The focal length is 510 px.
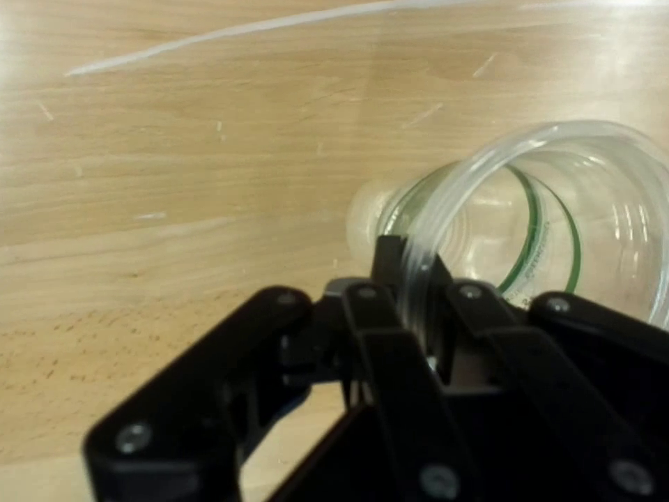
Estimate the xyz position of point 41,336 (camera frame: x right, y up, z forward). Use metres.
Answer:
(-0.167, -0.049, 0.286)

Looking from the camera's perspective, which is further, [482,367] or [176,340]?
[176,340]

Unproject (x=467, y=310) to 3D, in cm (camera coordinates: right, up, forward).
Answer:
(3.1, -1.4, 12.0)

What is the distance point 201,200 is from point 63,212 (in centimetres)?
7.5

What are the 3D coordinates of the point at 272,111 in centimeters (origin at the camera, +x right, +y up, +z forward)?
(-3.4, 7.7, 28.3)

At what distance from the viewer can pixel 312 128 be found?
28.8 centimetres

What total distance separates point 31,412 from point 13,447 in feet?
0.08

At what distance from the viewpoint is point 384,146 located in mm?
295

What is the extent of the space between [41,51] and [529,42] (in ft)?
0.88

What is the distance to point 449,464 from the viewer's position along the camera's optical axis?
69 mm

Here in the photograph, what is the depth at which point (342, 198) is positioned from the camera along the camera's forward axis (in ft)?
0.97

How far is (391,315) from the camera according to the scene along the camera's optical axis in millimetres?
118

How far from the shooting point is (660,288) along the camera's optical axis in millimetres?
203

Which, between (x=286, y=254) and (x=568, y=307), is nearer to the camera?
(x=568, y=307)

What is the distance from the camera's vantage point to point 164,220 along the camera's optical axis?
285mm

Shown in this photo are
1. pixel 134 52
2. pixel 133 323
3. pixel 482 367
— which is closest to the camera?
pixel 482 367

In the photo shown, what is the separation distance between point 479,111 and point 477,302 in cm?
20.3

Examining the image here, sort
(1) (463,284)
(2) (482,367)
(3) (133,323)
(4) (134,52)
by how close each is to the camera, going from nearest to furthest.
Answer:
1. (2) (482,367)
2. (1) (463,284)
3. (4) (134,52)
4. (3) (133,323)

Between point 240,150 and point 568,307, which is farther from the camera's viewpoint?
point 240,150

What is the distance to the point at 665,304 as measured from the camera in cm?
20.0

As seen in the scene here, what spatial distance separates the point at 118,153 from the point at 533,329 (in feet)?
0.80

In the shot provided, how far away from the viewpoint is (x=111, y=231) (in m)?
0.28
